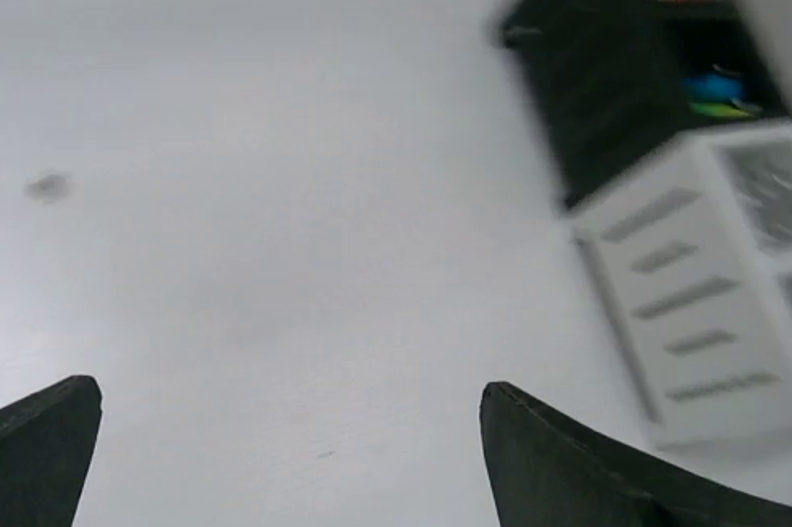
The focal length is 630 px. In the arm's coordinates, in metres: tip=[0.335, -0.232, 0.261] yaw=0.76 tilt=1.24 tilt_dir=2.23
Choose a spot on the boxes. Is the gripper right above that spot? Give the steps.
Boxes: at (625, 76)
Where the gripper would land: (177, 480)
Offset right in the picture ≈ 0.266 m
Offset up in the picture ≈ 0.264 m
Picture right, in the arm's axes = (cos(yaw), sin(yaw)) = (cos(0.76), sin(0.76)) = (0.725, 0.689)
Picture up, in the arm's axes = (-sin(yaw), cos(yaw)) = (-0.689, 0.725)
Move = offset right × picture right + offset up × picture up = 0.266 × (0.725, 0.689) + 0.264 × (-0.689, 0.725) = (0.011, 0.375) m
Target = tip + move = (0.335, -0.232) + (0.011, 0.375) = (0.346, 0.143) m
Distance to move = √(0.011² + 0.375²) = 0.375 m
Lined up (within 0.02 m)? 0.375 ≥ 0.02, so no
